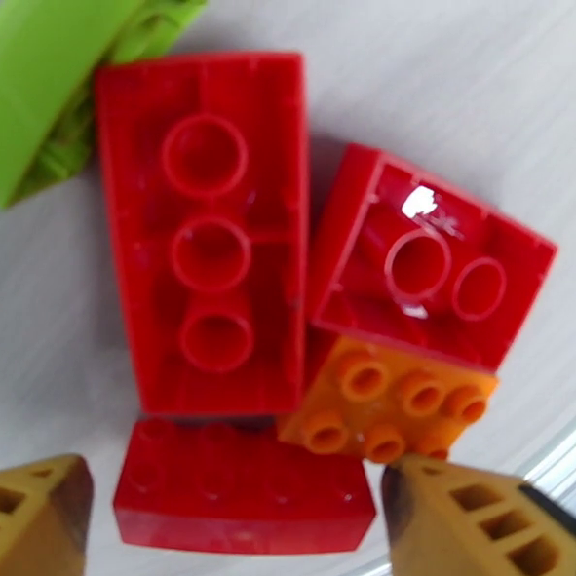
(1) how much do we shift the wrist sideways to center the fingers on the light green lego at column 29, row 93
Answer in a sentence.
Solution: The TCP must translate sideways to align with the light green lego at column 29, row 93, by 31 mm to the left.
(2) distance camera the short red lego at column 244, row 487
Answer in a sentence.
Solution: From where the picture was taken, the short red lego at column 244, row 487 is about 88 mm away.
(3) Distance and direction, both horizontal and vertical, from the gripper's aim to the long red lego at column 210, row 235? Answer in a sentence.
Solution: The lateral and vertical move bringing the gripper in line with the long red lego at column 210, row 235 is 5 mm to the left and 59 mm up.
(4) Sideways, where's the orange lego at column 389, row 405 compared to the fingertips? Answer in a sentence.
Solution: For the fingers to line up with the orange lego at column 389, row 405, the hand should shift 33 mm to the right.
